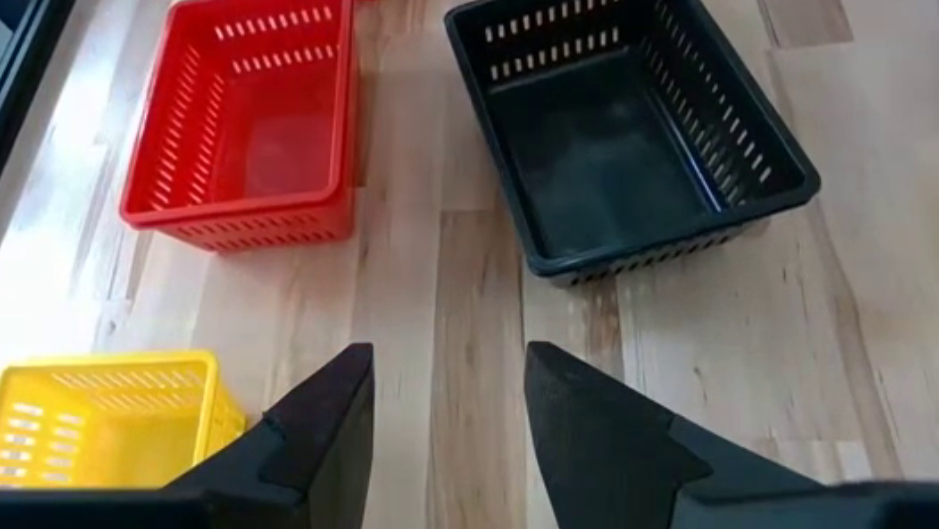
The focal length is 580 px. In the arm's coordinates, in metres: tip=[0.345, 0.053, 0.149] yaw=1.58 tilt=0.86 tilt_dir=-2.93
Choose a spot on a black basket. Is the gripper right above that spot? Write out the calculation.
Black basket: pixel (623, 115)
Where the gripper would land: (516, 489)
Offset right in the picture ≈ 0.078 m
Offset up in the picture ≈ 0.196 m
Picture right, in the arm's axes = (cos(yaw), sin(yaw)) = (cos(1.58), sin(1.58)) = (-0.009, 1.000)
Picture up, in the arm's axes = (-sin(yaw), cos(yaw)) = (-1.000, -0.009)
Move = offset right · picture right + offset up · picture up = 0.078 · (-0.009, 1.000) + 0.196 · (-1.000, -0.009) = (-0.197, 0.076) m
New position = tip + move = (0.345, 0.053) + (-0.197, 0.076) = (0.148, 0.129) m
Length of the move = √((-0.197)² + 0.076²) = 0.211 m
Lined up (within 0.02 m)? 0.211 ≥ 0.02, so no
